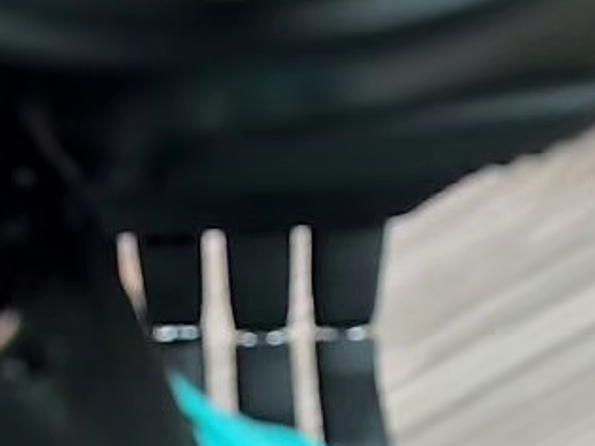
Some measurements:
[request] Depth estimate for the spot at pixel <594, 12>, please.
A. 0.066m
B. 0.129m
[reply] A
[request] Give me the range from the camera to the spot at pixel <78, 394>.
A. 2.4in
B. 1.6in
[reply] A
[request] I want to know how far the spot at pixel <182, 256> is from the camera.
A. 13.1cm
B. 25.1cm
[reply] A
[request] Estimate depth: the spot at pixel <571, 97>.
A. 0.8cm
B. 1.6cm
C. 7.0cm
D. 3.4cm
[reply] C
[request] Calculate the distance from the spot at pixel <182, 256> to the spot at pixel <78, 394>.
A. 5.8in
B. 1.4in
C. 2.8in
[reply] C
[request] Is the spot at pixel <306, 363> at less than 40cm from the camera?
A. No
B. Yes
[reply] B
